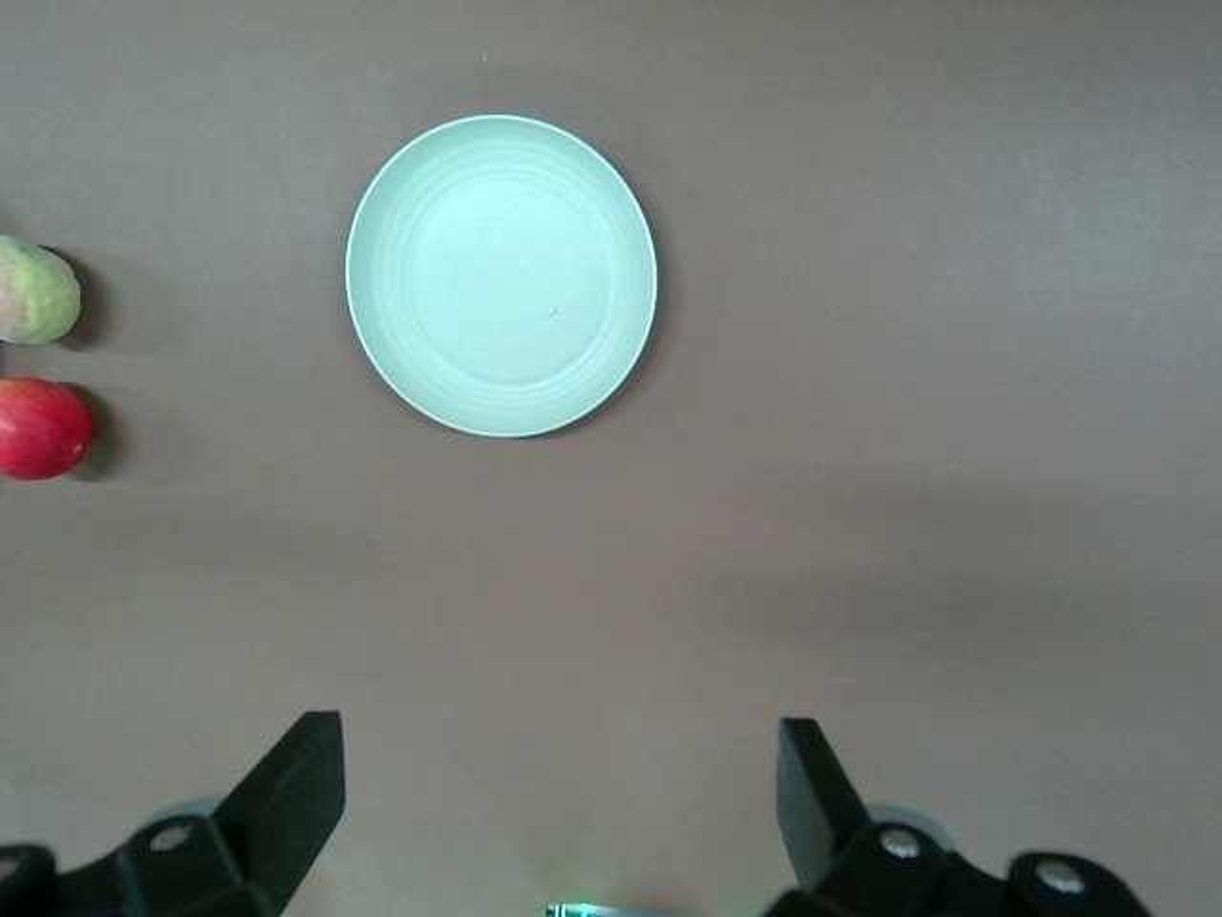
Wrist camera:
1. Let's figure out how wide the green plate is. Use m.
~0.227 m.
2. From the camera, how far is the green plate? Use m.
~0.551 m.
